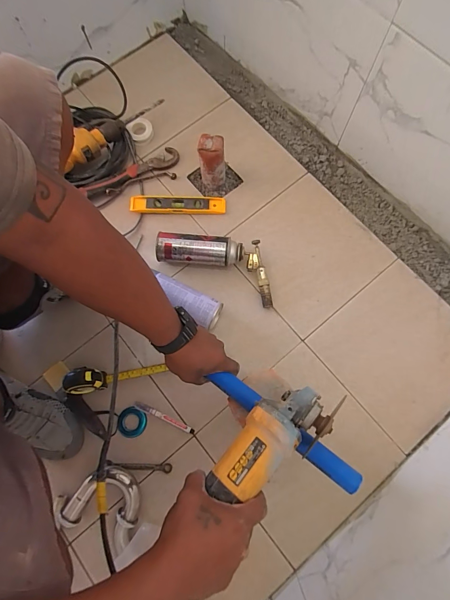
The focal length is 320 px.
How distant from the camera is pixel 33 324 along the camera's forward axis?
0.722 meters

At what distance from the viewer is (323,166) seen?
84.0cm

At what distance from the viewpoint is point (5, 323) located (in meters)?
0.661

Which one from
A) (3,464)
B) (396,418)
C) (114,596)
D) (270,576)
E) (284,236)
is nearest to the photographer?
(114,596)

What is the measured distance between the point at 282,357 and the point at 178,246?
33.0 centimetres

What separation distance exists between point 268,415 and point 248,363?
288mm

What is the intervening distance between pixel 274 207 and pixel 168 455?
1.973ft

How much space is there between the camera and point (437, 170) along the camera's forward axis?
2.126 ft

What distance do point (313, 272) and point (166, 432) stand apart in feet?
1.556

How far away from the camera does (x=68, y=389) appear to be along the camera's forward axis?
2.060 ft

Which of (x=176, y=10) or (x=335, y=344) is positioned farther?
(x=176, y=10)

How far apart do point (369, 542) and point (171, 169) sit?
0.859 meters

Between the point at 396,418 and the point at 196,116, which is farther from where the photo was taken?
the point at 196,116

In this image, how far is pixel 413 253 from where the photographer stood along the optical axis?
77.7cm

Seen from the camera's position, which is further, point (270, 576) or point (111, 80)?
point (111, 80)

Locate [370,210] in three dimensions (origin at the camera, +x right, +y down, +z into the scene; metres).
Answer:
(0.366, -0.225, 0.819)

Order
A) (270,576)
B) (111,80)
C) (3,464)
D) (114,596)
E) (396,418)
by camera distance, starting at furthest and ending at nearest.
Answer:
(111,80) → (396,418) → (270,576) → (3,464) → (114,596)

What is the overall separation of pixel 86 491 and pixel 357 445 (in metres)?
0.534

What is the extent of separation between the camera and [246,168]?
82.3 cm

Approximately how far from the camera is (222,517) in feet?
1.155

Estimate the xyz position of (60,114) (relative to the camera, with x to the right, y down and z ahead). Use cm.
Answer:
(-21.1, -23.8, 41.6)

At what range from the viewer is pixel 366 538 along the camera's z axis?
0.537 meters

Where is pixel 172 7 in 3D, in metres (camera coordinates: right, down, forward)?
(-0.147, -0.817, 0.905)
